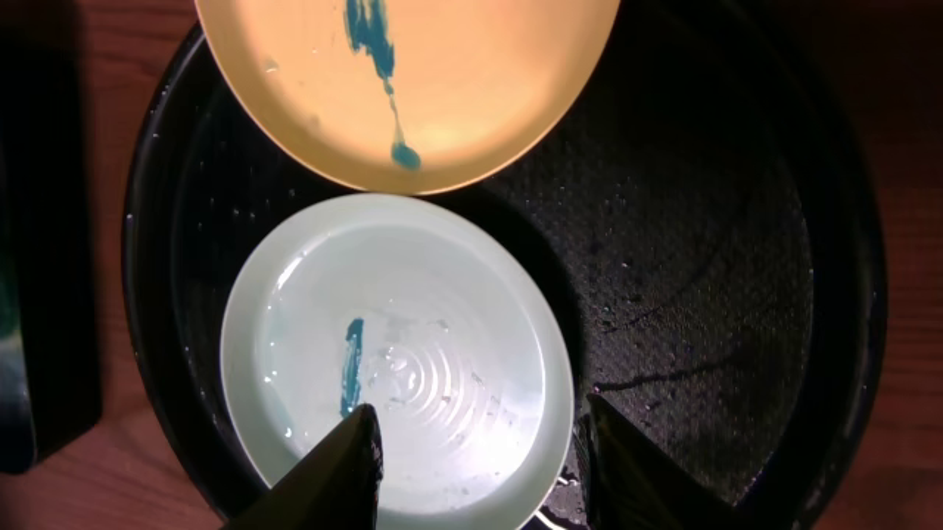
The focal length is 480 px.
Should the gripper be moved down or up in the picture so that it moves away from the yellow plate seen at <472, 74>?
Down
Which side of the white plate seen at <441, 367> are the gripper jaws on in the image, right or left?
Right
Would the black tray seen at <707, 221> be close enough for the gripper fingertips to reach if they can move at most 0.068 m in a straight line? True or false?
False
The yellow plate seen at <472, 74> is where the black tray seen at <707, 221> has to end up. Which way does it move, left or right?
Left
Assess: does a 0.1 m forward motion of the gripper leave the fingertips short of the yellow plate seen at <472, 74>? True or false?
True
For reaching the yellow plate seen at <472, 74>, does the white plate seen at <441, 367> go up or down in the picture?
Up
